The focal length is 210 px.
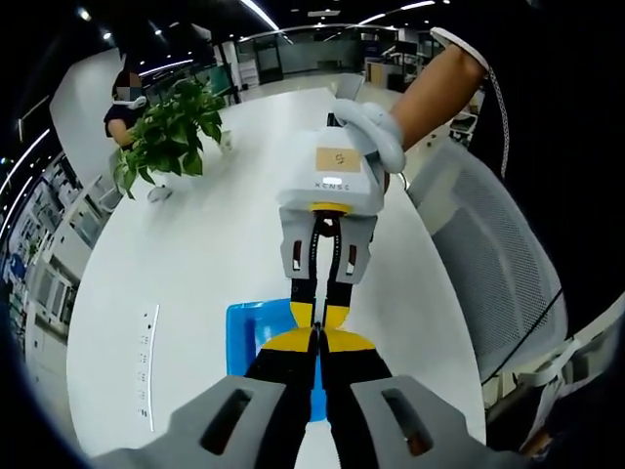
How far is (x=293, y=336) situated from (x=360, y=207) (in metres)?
0.083

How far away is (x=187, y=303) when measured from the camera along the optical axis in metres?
0.327

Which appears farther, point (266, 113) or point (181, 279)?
point (266, 113)

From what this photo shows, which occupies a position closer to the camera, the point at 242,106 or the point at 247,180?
the point at 247,180

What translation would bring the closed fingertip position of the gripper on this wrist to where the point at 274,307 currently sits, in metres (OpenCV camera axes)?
(-0.061, 0.040, 0.153)

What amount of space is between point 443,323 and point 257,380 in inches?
12.26

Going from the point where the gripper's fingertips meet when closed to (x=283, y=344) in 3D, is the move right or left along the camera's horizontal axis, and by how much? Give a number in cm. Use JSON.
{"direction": "left", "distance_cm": 1.9}

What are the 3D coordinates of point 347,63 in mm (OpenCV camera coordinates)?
(891, -4979, 4410)

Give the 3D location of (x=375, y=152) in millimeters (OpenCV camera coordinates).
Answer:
(36, -51, 117)

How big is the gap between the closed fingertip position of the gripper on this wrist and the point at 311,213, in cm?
9.8

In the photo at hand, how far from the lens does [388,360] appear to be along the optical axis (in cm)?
24.1

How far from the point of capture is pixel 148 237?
0.460 m

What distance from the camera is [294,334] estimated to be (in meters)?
0.100

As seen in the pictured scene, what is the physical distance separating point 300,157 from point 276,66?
694.8 cm

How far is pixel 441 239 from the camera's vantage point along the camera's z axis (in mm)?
411

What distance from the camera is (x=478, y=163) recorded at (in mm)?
278

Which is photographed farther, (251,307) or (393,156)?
(251,307)

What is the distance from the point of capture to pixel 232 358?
0.742 feet

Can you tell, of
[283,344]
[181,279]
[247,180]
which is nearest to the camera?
[283,344]

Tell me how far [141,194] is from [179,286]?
0.632m

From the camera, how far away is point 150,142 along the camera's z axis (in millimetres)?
359

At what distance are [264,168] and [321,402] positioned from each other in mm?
583

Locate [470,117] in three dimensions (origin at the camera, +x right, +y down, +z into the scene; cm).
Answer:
(154.1, -118.1, 137.9)

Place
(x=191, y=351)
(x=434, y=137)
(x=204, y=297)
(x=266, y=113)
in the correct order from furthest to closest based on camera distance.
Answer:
(x=434, y=137) > (x=266, y=113) > (x=204, y=297) > (x=191, y=351)

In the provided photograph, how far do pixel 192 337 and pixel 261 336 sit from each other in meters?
0.135

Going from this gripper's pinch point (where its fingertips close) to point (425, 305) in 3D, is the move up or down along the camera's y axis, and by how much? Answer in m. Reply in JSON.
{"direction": "down", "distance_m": 0.053}

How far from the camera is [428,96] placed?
0.179 metres
